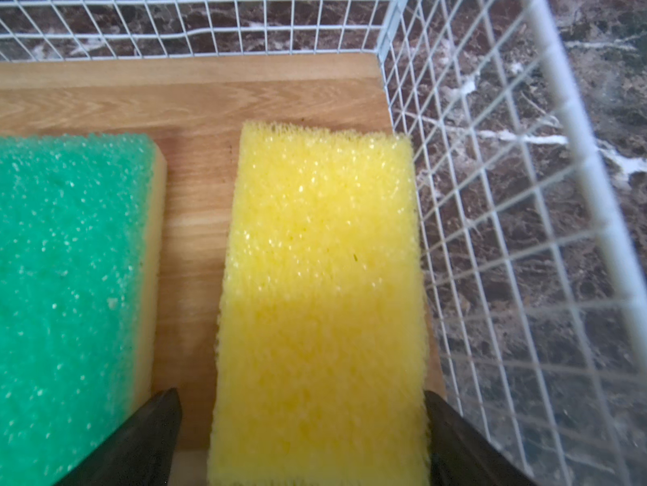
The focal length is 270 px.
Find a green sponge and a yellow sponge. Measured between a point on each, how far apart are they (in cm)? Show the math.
Green sponge: at (26, 316), depth ≈ 8.8 cm
Yellow sponge: at (319, 414), depth ≈ 8.2 cm
Offset in the image plane ≈ 9.8 cm
Depth offset = 8.8 − 8.2 = 0.6 cm
Straight-line distance = √(offset in the image plane² + depth offset²) = √(9.8² + 0.6²) = 9.8 cm
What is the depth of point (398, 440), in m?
0.081
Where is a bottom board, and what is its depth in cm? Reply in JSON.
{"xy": [187, 102], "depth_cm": 13.5}
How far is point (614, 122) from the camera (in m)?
0.162
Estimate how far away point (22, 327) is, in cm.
8.8
